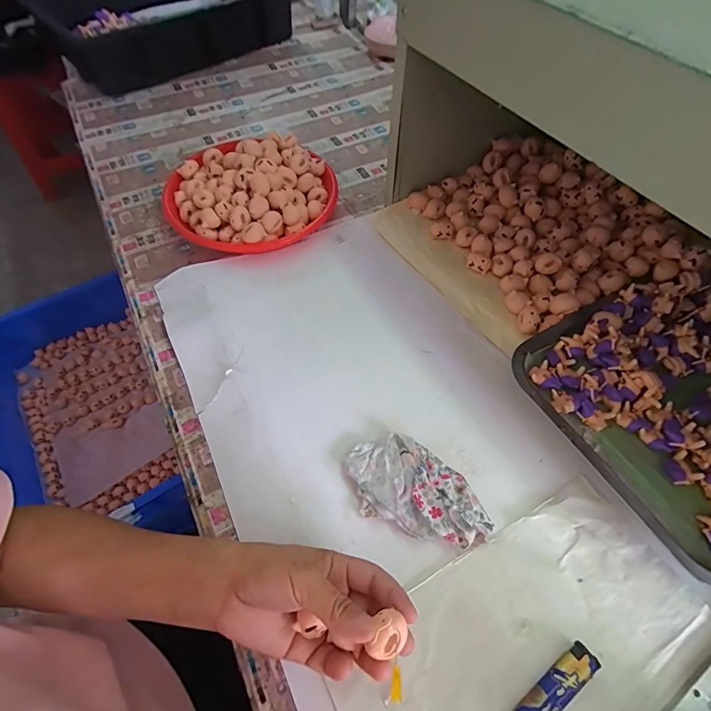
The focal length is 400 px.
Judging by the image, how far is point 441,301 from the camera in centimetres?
49.7

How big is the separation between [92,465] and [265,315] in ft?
2.39

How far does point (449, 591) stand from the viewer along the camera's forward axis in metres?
0.33

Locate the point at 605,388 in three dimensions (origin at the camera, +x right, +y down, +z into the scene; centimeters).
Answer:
(25.2, 3.4, 40.4)

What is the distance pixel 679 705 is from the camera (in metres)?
0.29

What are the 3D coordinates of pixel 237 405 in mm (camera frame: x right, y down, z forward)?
(-123, 52, 415)

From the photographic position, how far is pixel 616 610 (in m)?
0.33

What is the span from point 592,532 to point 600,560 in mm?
22

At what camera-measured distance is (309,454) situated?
0.39 metres

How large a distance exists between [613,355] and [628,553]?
185 mm

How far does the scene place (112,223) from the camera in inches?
22.93

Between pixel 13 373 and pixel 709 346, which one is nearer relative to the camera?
pixel 709 346

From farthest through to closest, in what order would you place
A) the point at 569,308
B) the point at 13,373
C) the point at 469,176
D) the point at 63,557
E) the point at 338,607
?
the point at 13,373 → the point at 469,176 → the point at 569,308 → the point at 63,557 → the point at 338,607

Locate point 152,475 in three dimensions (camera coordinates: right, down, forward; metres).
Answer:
(-0.462, 0.273, 0.910)

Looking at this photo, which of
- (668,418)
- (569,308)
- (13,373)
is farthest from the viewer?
(13,373)

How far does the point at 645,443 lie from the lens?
0.39 m

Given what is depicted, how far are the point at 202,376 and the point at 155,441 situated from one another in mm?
610

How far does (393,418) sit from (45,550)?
30.8cm

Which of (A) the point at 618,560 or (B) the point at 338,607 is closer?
(B) the point at 338,607

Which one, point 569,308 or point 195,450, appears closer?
point 195,450

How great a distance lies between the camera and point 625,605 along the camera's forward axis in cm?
32.7

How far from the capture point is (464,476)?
0.39 meters

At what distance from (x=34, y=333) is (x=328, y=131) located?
94.1cm
